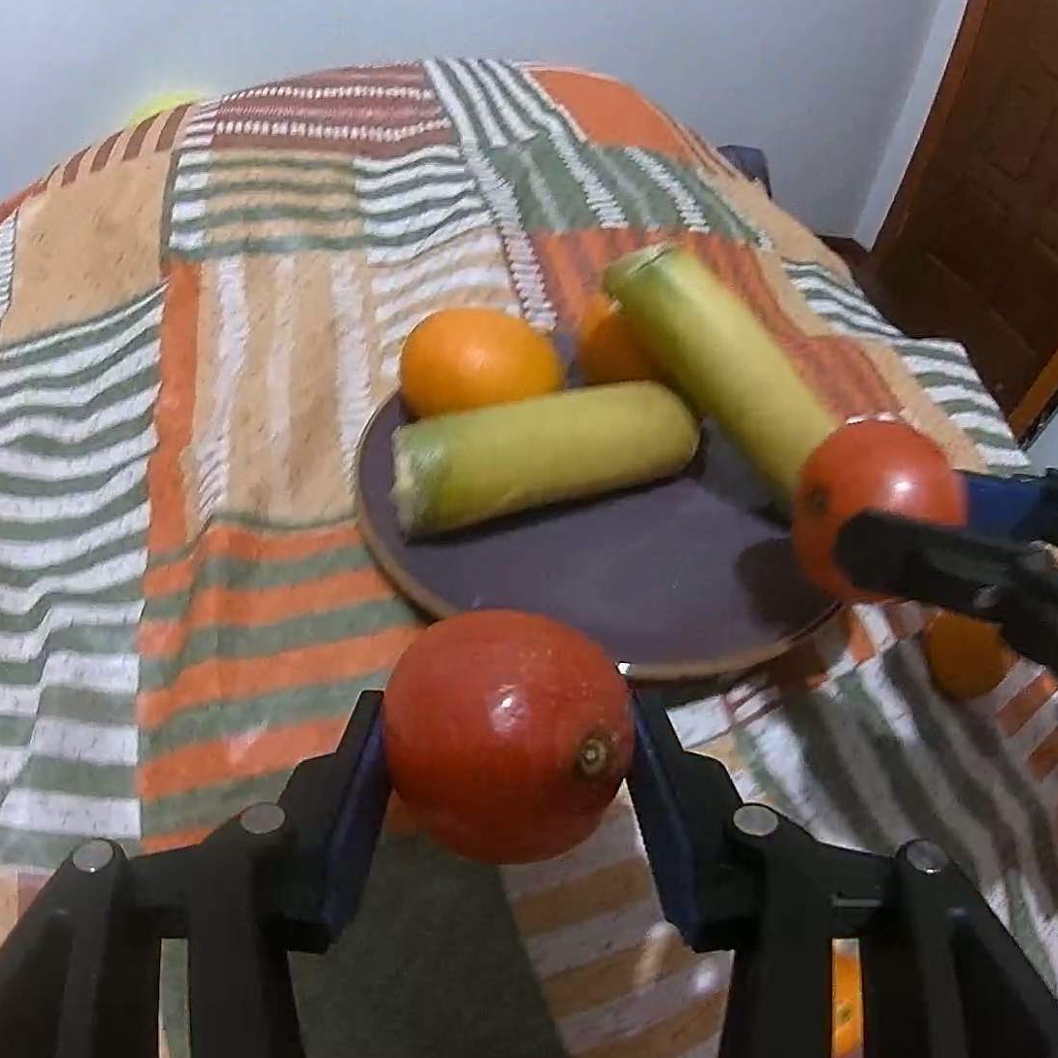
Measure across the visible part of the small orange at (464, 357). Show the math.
Actual size ≈ 5.8 cm
Endpoints: (400, 370), (551, 341)
Apparent size = √((551 - 400)² + (370 - 341)²) = 154 px
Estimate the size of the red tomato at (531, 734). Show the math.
Actual size ≈ 4.3 cm
Endpoints: (384, 745), (632, 727)
Apparent size = √((632 - 384)² + (745 - 727)²) = 249 px
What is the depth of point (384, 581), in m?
0.190
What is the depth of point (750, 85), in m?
1.104
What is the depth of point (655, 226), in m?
0.334
